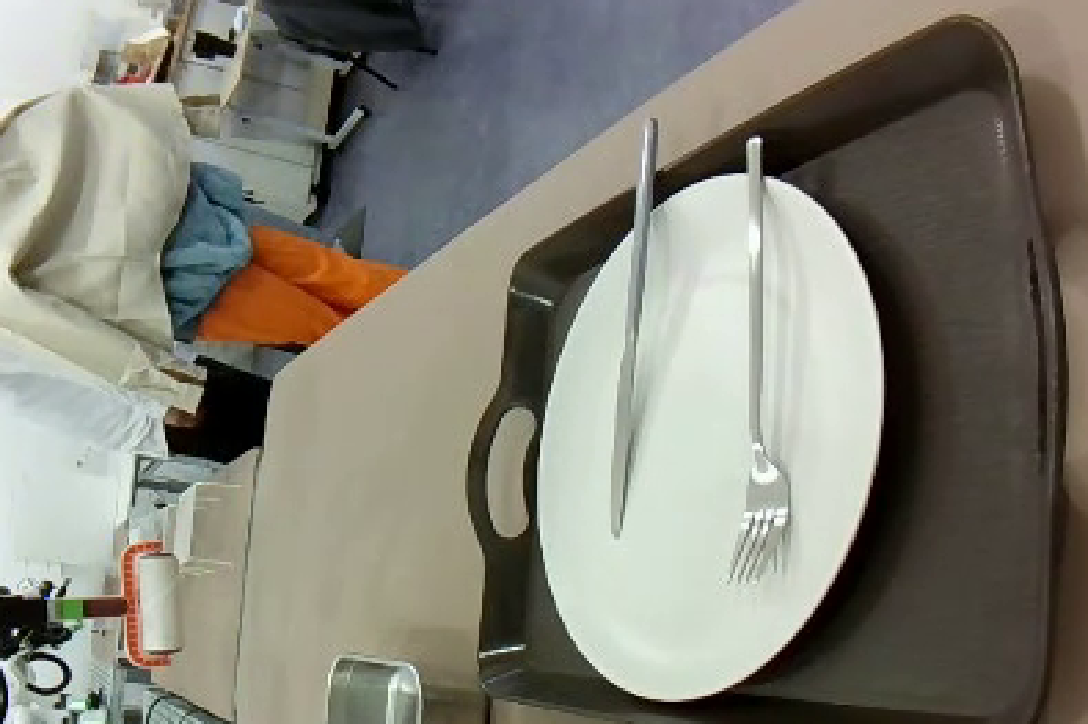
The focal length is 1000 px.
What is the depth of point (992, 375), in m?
0.34
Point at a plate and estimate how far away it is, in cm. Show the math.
Location: (651, 607)
Opposite edges: (678, 699), (743, 178)
Span in pixels = sqrt((743 - 678)^2 + (699 - 178)^2) = 525 px
Real span: about 25.3 cm
Depth = focal length * real span / span in pixels = 1000 * 25.3 / 525 = 48.2 cm
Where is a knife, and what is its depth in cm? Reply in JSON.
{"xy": [651, 130], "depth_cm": 50.7}
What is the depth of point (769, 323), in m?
0.44
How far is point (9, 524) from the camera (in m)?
4.39
